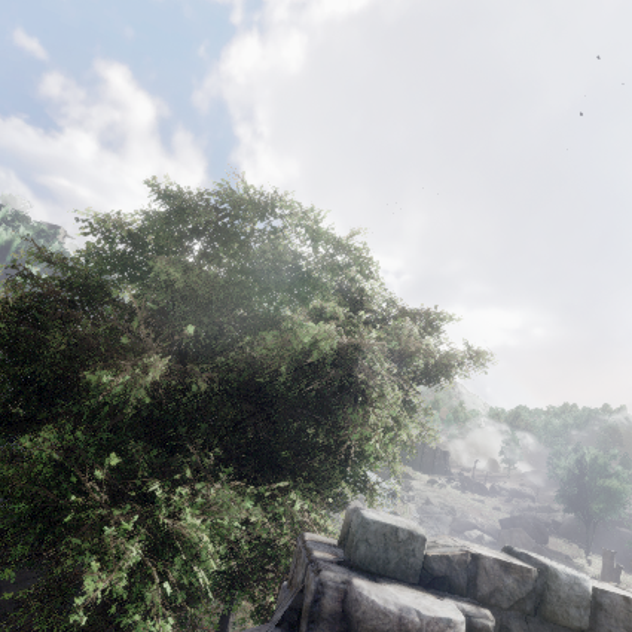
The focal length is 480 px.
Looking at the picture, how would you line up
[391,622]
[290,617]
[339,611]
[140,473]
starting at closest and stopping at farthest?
[391,622], [339,611], [290,617], [140,473]

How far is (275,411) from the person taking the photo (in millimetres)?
8444

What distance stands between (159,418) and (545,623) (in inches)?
246

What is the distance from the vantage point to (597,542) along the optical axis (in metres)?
65.4

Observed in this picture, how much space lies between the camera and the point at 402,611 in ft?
9.67

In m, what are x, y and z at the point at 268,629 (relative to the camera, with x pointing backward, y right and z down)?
(-3.67, -0.31, 2.24)

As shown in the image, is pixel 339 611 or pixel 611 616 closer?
pixel 339 611

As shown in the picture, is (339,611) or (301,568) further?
(301,568)

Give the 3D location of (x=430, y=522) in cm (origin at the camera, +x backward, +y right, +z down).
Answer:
(-5910, 1449, 2517)

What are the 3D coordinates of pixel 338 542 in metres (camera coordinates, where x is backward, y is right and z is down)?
(-4.25, 0.23, 1.93)

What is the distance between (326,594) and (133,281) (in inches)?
262

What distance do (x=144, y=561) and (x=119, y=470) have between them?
152cm

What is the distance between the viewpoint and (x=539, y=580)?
3.65m

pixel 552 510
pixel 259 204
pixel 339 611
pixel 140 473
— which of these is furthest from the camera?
pixel 552 510

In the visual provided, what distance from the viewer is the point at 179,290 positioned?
26.5 ft

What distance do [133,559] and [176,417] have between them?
138 inches

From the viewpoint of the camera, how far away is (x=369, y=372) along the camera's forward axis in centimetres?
661

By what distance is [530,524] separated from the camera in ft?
179

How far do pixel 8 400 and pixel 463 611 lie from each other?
22.2 ft

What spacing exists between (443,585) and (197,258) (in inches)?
235

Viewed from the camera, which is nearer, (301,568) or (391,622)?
(391,622)

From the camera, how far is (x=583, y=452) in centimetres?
5901

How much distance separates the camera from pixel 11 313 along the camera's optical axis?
749 cm
